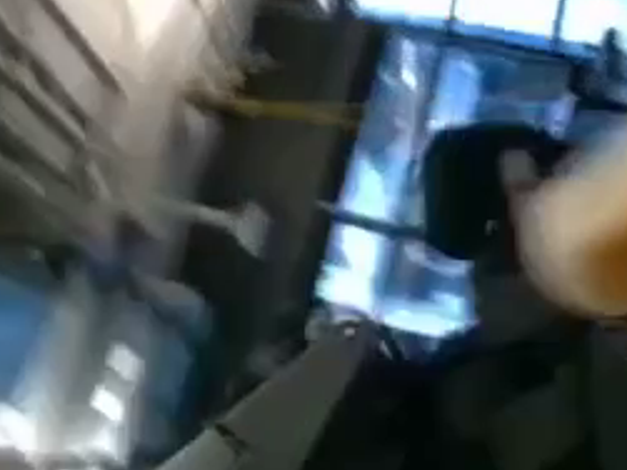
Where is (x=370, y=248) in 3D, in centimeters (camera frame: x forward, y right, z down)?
(463.9, 33.9, 7.6)

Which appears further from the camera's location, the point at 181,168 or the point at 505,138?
the point at 181,168

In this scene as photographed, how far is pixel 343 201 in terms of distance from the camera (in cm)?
470.2

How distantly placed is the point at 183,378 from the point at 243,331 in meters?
0.413

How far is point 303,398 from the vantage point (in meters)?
0.081

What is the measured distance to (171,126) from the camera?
448.0 centimetres

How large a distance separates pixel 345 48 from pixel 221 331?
5.878ft

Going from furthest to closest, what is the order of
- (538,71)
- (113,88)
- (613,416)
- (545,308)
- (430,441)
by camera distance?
(538,71) > (113,88) > (430,441) > (545,308) > (613,416)

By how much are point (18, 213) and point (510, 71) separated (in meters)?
2.729

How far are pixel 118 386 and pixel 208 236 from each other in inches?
43.06

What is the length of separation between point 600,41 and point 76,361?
10.597 ft

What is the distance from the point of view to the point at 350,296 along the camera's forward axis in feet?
15.143

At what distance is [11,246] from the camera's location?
11.357 ft

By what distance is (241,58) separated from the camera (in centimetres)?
492.8

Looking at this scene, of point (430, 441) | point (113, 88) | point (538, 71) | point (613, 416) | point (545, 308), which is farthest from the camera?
point (538, 71)

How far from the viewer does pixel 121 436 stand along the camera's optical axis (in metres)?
4.122

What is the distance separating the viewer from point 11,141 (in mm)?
3292

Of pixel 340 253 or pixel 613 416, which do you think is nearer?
pixel 613 416

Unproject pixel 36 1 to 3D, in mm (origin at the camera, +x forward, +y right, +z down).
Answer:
(3262, -1051, -900)

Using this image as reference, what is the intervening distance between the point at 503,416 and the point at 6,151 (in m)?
3.323

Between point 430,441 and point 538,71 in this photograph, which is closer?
point 430,441

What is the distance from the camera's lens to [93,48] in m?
3.702

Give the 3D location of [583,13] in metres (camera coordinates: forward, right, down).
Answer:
(4.498, 1.553, -1.276)
